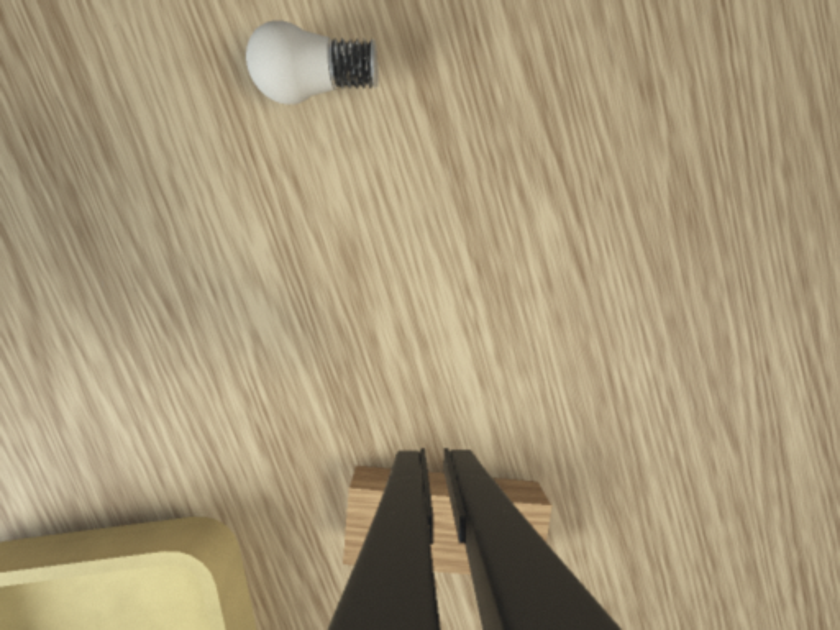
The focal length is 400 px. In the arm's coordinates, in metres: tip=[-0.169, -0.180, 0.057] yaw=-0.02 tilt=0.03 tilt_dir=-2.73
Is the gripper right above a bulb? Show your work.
Bulb: at (307, 63)
Going straight down, the gripper lands at: (426, 385)
Gap right in the image ~ -0.046 m
Gap up in the image ~ 0.127 m
Image right, in the arm's axes = (cos(yaw), sin(yaw)) = (cos(-0.02), sin(-0.02)) = (1.000, -0.020)
Image up, in the arm's axes = (-sin(yaw), cos(yaw)) = (0.020, 1.000)
Move = gap right * image right + gap up * image up = -0.046 * (1.000, -0.020) + 0.127 * (0.020, 1.000) = (-0.043, 0.128) m
Target = tip + move = (-0.169, -0.180) + (-0.043, 0.128) = (-0.212, -0.052) m
Length of the move = sqrt((-0.043)**2 + 0.128**2) = 0.135 m
Lined up (within 0.02 m)? 0.135 >= 0.02, so no
